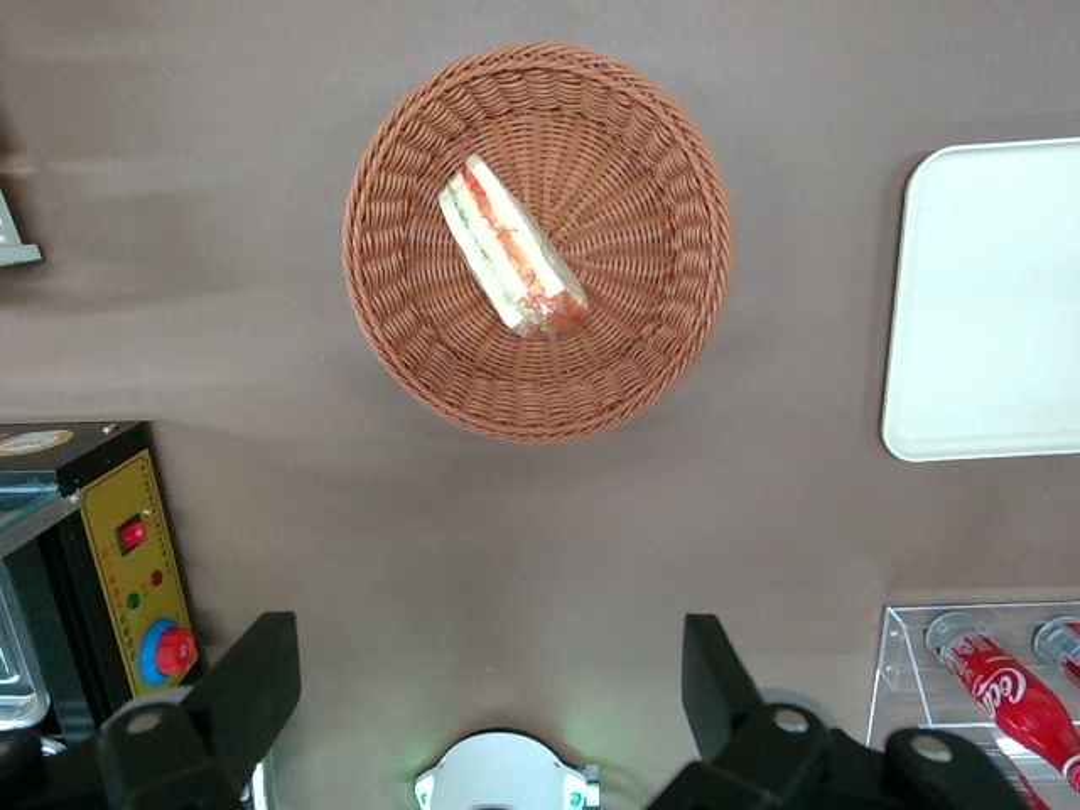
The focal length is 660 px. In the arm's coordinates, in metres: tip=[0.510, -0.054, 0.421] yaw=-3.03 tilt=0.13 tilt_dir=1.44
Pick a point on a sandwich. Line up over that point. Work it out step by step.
Sandwich: at (510, 247)
Spot straight below the gripper: (541, 339)
Error right in the image ~ -0.017 m
Error up in the image ~ 0.079 m
Image right, in the arm's axes = (cos(yaw), sin(yaw)) = (cos(-3.03), sin(-3.03)) = (-0.994, -0.111)
Image up, in the arm's axes = (-sin(yaw), cos(yaw)) = (0.111, -0.994)
Move = error right * image right + error up * image up = -0.017 * (-0.994, -0.111) + 0.079 * (0.111, -0.994) = (0.026, -0.077) m
New position = tip + move = (0.510, -0.054) + (0.026, -0.077) = (0.536, -0.131) m
Length of the move = sqrt(0.026**2 + (-0.077)**2) = 0.081 m
Lined up already (within 0.02 m)? 0.081 >= 0.02, so no
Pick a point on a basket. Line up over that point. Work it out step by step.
Basket: at (405, 338)
Spot straight below the gripper: (541, 339)
Error right in the image ~ -0.109 m
Error up in the image ~ 0.005 m
Image right, in the arm's axes = (cos(yaw), sin(yaw)) = (cos(-3.03), sin(-3.03)) = (-0.994, -0.111)
Image up, in the arm's axes = (-sin(yaw), cos(yaw)) = (0.111, -0.994)
Move = error right * image right + error up * image up = -0.109 * (-0.994, -0.111) + 0.005 * (0.111, -0.994) = (0.109, 0.007) m
New position = tip + move = (0.510, -0.054) + (0.109, 0.007) = (0.619, -0.047) m
Length of the move = sqrt(0.109**2 + 0.007**2) = 0.109 m
Lined up already (within 0.02 m)? 0.109 >= 0.02, so no
